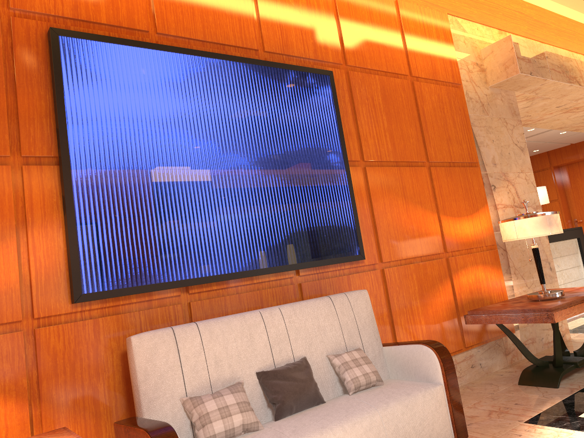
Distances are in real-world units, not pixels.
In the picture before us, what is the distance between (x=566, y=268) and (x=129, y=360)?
839 cm

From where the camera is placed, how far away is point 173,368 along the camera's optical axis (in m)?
2.45

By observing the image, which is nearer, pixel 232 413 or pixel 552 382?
pixel 232 413

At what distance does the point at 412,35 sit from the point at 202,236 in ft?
9.71

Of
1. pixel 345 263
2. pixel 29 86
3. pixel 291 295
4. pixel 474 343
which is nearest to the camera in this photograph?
pixel 29 86

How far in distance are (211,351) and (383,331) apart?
1.56 meters

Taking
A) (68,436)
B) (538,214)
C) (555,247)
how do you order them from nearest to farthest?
1. (68,436)
2. (538,214)
3. (555,247)

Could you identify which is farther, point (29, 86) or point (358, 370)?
point (358, 370)

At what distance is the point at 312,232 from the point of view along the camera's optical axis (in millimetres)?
3435

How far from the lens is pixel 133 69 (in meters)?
2.91

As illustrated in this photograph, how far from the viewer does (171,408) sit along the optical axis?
2.38 m

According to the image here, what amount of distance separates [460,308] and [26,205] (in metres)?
3.38

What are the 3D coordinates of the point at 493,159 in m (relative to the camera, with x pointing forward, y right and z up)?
(5.14, 2.05, 0.39)

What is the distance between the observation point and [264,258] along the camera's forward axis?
3162 mm

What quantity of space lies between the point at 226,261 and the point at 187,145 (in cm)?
73

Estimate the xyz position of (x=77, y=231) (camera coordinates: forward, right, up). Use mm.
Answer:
(2547, -1079, -164)

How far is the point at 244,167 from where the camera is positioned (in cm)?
322

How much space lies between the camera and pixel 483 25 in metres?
5.59

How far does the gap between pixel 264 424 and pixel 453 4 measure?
4.56m

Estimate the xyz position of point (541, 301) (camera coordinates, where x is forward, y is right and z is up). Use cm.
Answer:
(392, 194, -80)

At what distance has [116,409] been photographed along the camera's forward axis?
253 cm

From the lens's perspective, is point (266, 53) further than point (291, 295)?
Yes

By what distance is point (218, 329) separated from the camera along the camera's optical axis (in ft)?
8.72
